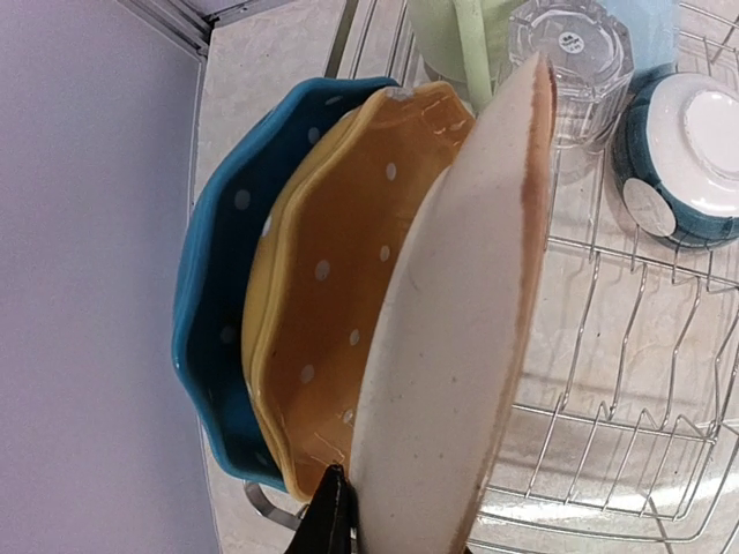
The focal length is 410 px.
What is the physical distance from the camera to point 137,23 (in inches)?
12.24

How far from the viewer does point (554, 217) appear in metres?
0.27

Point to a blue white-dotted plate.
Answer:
(214,289)

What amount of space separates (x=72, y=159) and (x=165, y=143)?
0.405 feet

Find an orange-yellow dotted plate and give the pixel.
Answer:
(335, 277)

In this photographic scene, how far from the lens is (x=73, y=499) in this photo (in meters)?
0.23

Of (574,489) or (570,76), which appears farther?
(574,489)

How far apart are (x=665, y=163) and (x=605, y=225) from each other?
0.09m

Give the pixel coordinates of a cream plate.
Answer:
(462, 346)

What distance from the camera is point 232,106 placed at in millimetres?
348

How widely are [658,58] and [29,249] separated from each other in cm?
43.0

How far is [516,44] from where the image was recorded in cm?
17.0

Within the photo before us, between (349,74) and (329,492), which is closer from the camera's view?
(329,492)

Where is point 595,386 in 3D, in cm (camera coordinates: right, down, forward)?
(15.7, 7.6, 25.0)

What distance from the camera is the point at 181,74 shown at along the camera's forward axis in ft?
1.27

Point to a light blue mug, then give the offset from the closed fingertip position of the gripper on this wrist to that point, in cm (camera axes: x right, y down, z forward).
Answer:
(654, 28), offset (15.1, -18.5, 5.9)

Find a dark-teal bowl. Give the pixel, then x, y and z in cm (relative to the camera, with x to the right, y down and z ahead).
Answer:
(687, 150), at (16.6, -6.7, 16.1)

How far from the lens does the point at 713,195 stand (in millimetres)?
158

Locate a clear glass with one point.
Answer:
(572, 51)

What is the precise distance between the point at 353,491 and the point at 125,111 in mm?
383

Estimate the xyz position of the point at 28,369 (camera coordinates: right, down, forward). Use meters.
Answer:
(-0.243, 0.065, 0.213)

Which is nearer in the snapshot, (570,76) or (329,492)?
(329,492)

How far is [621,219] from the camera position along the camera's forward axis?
0.820 ft
